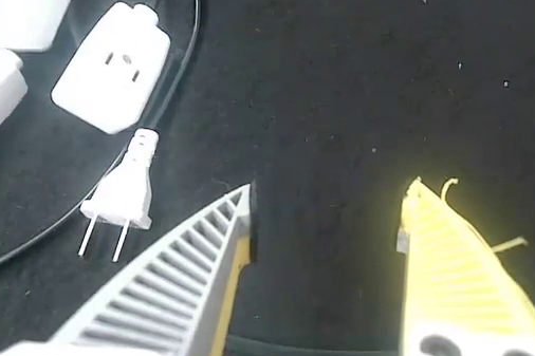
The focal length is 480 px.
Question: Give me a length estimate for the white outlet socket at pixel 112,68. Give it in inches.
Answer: 2.3 inches.

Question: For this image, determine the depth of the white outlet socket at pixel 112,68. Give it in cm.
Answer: 19.0 centimeters.

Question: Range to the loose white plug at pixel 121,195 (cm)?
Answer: 17.7 centimeters.

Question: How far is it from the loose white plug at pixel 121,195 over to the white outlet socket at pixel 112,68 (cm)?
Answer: 5.1 centimeters.

